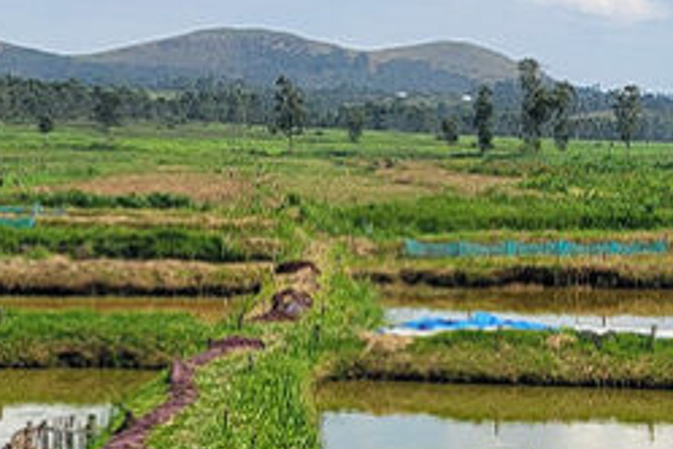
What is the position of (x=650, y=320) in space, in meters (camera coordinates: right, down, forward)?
(7.32, 2.24, 31.25)

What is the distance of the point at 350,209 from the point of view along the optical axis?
47.3 meters

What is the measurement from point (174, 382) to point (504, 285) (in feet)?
55.8

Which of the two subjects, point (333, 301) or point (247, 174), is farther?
point (247, 174)

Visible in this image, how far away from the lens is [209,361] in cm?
2220

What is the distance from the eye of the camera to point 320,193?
59139mm

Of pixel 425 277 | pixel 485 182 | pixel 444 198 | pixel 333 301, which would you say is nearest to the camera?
pixel 333 301

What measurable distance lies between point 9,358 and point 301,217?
20.7m

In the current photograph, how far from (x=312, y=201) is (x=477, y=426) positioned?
31126 mm

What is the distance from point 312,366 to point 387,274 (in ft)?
43.1

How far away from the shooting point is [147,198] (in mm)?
49472

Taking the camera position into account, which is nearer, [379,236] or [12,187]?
[379,236]

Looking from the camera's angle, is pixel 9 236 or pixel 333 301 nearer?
pixel 333 301

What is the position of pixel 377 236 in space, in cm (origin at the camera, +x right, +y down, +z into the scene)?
(125, 38, 4149)

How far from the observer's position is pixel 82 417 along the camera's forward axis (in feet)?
67.9

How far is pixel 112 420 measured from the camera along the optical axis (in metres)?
19.0

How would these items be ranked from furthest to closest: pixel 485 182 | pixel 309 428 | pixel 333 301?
1. pixel 485 182
2. pixel 333 301
3. pixel 309 428

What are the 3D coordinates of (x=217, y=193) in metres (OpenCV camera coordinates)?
(-4.85, -1.26, 56.19)

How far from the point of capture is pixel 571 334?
2486 centimetres

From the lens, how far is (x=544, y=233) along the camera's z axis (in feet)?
140

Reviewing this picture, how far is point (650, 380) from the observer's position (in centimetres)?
2338

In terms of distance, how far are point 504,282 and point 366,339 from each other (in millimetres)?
11792

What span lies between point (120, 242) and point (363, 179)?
33.7m
